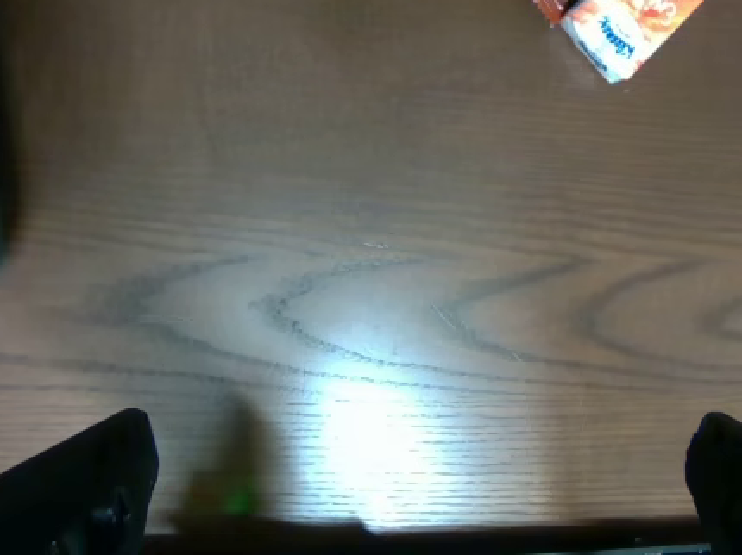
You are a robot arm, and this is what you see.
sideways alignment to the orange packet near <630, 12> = Right 4.8 inches.
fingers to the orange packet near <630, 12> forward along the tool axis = 11.0 inches.
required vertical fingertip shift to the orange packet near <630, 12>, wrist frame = Up 2.0 inches.
